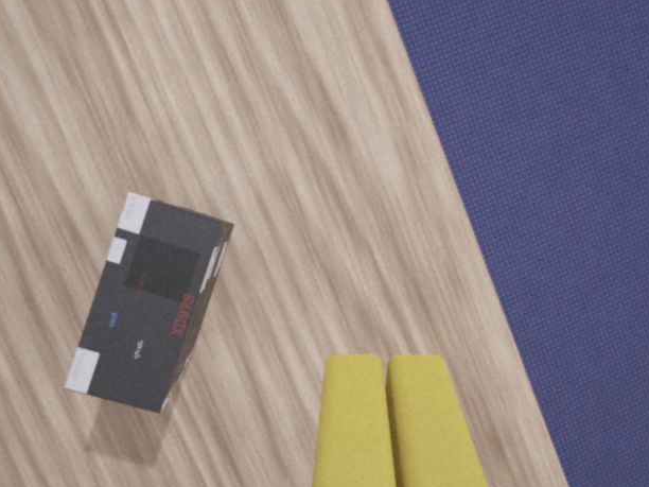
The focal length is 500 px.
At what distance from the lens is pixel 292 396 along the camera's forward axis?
10.44 inches

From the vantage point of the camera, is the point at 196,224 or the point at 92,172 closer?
the point at 196,224

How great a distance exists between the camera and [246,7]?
0.837ft

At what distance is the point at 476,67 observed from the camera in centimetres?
115.9

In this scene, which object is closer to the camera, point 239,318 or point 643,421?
point 239,318

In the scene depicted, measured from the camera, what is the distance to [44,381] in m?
0.25

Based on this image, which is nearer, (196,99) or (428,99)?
(196,99)

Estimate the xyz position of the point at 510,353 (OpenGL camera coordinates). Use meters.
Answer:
(0.105, -0.062, -0.281)

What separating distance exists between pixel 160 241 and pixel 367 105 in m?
0.14

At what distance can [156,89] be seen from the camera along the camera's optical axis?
0.25 meters

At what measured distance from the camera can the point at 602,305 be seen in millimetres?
1223

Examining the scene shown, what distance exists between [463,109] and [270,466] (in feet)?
3.45

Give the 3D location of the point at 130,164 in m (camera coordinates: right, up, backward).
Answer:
(-0.096, 0.039, -0.250)

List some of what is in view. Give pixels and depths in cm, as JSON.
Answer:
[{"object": "box", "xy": [148, 302], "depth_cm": 16.6}]

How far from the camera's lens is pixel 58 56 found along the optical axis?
24.4 cm

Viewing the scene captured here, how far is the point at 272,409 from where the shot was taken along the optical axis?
0.26 metres

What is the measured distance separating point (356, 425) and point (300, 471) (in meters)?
0.22

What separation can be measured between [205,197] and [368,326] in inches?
4.29
